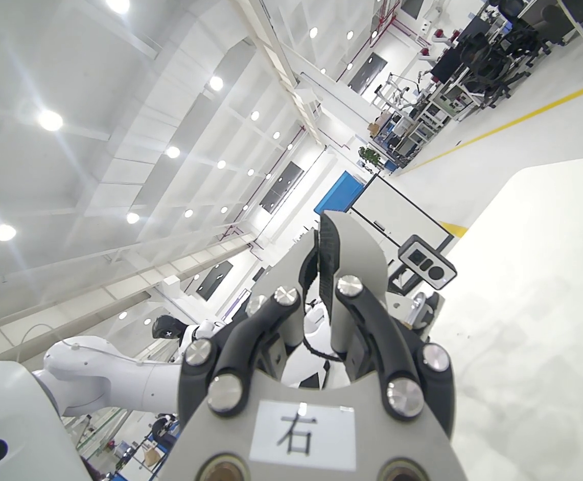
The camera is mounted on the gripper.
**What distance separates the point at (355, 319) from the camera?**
0.09 metres

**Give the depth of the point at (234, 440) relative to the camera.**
0.06 metres

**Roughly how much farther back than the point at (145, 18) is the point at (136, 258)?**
2.92 metres

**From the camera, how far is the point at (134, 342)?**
6.22 metres

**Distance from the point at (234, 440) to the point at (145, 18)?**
4.30 metres

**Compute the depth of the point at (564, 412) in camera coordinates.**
0.19 metres

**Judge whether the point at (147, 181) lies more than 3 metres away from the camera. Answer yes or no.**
yes

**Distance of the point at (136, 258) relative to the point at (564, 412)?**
6.68 metres

